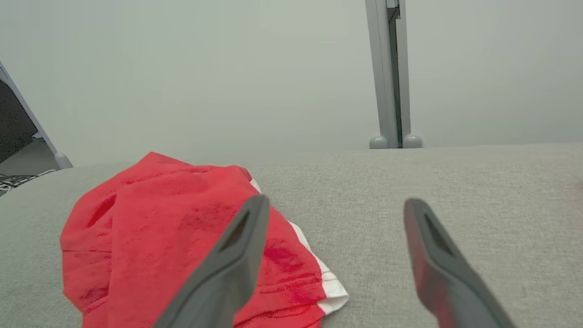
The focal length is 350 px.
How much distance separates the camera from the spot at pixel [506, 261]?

It's roughly 22.1 cm from the lens.

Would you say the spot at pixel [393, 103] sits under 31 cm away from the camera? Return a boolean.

False

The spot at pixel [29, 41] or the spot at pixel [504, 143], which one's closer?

The nearer one is the spot at pixel [504, 143].

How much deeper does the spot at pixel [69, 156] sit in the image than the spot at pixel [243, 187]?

Estimated 86.6 cm.

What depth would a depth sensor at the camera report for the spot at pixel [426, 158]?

Estimated at 38.2 cm.

